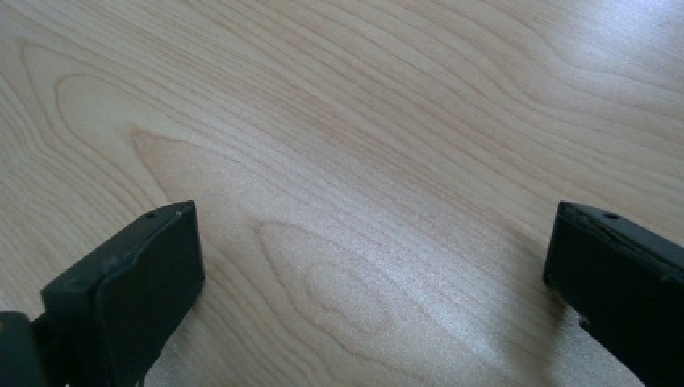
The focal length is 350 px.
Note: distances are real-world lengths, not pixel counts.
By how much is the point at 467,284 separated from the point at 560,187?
0.045 metres

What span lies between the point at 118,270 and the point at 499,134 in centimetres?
11.3

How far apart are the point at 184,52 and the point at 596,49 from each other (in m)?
0.160

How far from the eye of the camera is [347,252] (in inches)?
3.92

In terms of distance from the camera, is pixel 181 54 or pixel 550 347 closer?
pixel 550 347

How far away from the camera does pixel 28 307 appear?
93 mm

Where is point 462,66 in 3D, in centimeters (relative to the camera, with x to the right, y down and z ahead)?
(4.5, -4.7, 13.1)

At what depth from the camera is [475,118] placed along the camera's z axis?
120mm

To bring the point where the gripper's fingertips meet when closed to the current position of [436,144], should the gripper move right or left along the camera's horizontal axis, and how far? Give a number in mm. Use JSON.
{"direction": "right", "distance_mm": 22}

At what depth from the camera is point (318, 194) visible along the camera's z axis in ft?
0.353

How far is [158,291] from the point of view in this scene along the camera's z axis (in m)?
0.067

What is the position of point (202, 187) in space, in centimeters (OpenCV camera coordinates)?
(-4.3, -0.2, 10.9)

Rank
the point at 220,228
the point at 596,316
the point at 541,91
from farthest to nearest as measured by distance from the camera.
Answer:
the point at 541,91 → the point at 220,228 → the point at 596,316

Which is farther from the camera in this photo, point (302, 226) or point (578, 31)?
point (578, 31)

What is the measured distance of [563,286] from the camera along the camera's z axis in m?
0.079

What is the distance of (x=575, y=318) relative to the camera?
9.2cm

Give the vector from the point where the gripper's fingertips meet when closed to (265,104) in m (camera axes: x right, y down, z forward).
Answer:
(-0.036, -0.038, 0.011)

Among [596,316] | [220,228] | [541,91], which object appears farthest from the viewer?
[541,91]

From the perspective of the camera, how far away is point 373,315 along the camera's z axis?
0.303ft

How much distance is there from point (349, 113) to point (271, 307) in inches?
2.67

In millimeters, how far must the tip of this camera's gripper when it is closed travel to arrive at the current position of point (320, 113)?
39

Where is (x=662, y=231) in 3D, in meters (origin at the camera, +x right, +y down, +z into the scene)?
(0.094, 0.011, 0.102)

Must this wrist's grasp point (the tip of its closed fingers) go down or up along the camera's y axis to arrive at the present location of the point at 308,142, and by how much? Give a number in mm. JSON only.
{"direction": "up", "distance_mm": 23}

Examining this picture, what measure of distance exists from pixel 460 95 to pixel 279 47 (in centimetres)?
7.1

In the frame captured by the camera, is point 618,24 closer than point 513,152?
No

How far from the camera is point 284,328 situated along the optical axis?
91 mm

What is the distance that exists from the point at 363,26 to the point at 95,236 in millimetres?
120
